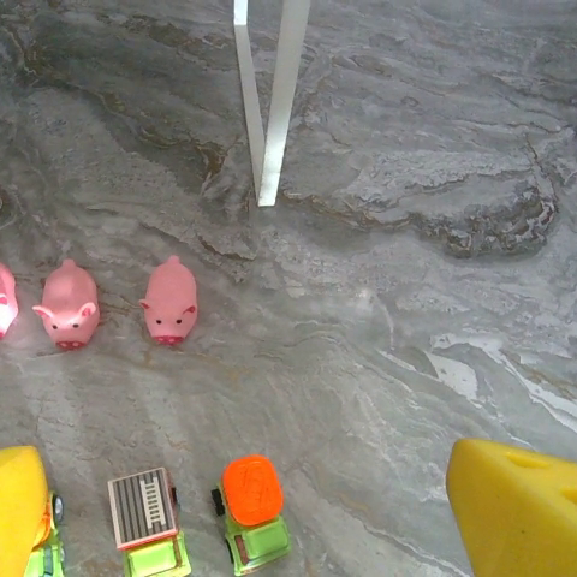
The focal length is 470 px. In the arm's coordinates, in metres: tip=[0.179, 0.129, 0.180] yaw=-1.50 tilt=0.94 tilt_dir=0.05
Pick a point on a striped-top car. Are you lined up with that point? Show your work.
Striped-top car: pixel (142, 498)
Spot straight below the gripper: (241, 509)
Error right in the image ≈ -0.045 m
Error up in the image ≈ 0.005 m
Image right, in the arm's axes = (cos(yaw), sin(yaw)) = (cos(-1.50), sin(-1.50)) = (0.071, -0.997)
Image up, in the arm's axes = (-sin(yaw), cos(yaw)) = (0.997, 0.071)
Move = error right × image right + error up × image up = -0.045 × (0.071, -0.997) + 0.005 × (0.997, 0.071) = (0.002, 0.045) m
New position = tip + move = (0.179, 0.129) + (0.002, 0.045) = (0.181, 0.174) m
Distance to move = √(0.002² + 0.045²) = 0.045 m
Lined up (within 0.02 m)? 0.045 ≥ 0.02, so no
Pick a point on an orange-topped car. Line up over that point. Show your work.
Orange-topped car: pixel (249, 493)
Spot straight below the gripper: (241, 509)
Error right in the image ≈ 0.003 m
Error up in the image ≈ 0.007 m
Image right, in the arm's axes = (cos(yaw), sin(yaw)) = (cos(-1.50), sin(-1.50)) = (0.071, -0.997)
Image up, in the arm's axes = (-sin(yaw), cos(yaw)) = (0.997, 0.071)
Move = error right × image right + error up × image up = 0.003 × (0.071, -0.997) + 0.007 × (0.997, 0.071) = (0.007, -0.002) m
New position = tip + move = (0.179, 0.129) + (0.007, -0.002) = (0.186, 0.127) m
Distance to move = √(0.007² + (-0.002)²) = 0.007 m
Already lined up (within 0.02 m)? 0.007 < 0.02, so yes
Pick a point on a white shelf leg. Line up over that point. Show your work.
White shelf leg: pixel (268, 149)
Spot straight below the gripper: (241, 509)
Error right in the image ≈ 0.019 m
Error up in the image ≈ 0.192 m
Image right, in the arm's axes = (cos(yaw), sin(yaw)) = (cos(-1.50), sin(-1.50)) = (0.071, -0.997)
Image up, in the arm's axes = (-sin(yaw), cos(yaw)) = (0.997, 0.071)
Move = error right × image right + error up × image up = 0.019 × (0.071, -0.997) + 0.192 × (0.997, 0.071) = (0.193, -0.005) m
New position = tip + move = (0.179, 0.129) + (0.193, -0.005) = (0.372, 0.124) m
Distance to move = √(0.193² + (-0.005)²) = 0.193 m
Already lined up (within 0.02 m)? 0.193 ≥ 0.02, so no
